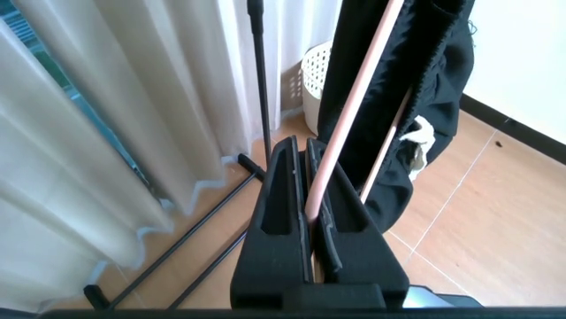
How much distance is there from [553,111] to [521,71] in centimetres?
22.0

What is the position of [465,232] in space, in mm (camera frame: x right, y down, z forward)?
(748, 289, 1159)

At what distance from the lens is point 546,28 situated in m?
1.108

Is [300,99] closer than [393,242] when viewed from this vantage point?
No

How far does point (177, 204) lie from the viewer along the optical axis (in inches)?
45.18

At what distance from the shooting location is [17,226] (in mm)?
732

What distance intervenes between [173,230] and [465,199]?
1.245 meters

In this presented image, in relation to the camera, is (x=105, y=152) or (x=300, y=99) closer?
(x=105, y=152)

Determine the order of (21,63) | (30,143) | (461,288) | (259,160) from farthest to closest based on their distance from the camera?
(259,160) > (461,288) > (30,143) > (21,63)

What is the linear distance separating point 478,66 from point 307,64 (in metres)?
0.811

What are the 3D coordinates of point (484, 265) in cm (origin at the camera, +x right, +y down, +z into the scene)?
(77.2, 39.5, 108.6)

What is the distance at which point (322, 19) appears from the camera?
120.0 cm

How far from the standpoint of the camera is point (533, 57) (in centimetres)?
118.5

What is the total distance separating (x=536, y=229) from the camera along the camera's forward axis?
1152mm

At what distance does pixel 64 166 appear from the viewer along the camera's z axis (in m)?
0.744

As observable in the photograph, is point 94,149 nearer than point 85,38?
No

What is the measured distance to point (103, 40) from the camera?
611mm

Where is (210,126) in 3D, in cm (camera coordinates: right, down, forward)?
(-27.5, -13.6, 114.1)

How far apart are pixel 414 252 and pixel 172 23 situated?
1.135 meters

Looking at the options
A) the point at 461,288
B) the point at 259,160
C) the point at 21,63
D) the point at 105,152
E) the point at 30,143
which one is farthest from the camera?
the point at 259,160

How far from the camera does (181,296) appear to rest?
1048mm

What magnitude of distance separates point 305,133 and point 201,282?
813 mm

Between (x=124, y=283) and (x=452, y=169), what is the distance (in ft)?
4.798
